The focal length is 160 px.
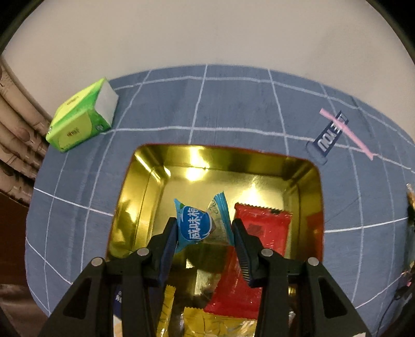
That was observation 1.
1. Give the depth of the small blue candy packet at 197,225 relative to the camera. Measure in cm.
10.5 cm
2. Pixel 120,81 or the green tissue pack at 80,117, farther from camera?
pixel 120,81
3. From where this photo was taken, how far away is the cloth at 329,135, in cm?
18.2 cm
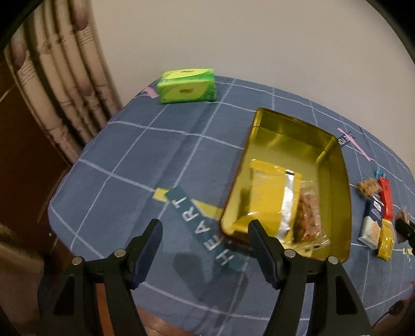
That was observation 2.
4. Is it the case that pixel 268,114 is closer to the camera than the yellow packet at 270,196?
no
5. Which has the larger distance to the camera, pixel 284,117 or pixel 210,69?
pixel 210,69
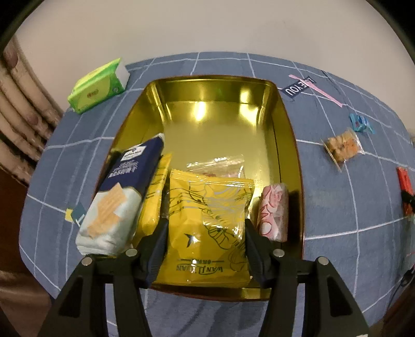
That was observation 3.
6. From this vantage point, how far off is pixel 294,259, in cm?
6.5 cm
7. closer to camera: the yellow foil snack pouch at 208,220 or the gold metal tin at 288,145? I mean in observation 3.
the yellow foil snack pouch
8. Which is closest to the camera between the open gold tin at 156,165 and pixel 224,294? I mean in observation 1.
pixel 224,294
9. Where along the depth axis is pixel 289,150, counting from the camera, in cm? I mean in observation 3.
13.6 cm
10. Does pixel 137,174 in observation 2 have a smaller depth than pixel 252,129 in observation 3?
no
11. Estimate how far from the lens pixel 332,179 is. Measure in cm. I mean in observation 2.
22.0 cm
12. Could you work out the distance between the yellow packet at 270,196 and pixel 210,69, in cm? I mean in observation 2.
34.8 cm
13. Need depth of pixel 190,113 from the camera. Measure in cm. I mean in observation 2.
32.3 cm
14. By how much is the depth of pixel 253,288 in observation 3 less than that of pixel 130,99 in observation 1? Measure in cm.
13.1 cm
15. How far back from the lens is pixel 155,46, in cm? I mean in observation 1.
22.6 cm
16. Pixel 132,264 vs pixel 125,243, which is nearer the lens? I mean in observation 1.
pixel 132,264
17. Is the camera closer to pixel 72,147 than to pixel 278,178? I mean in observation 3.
no
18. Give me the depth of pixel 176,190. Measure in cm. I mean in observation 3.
12.2 cm
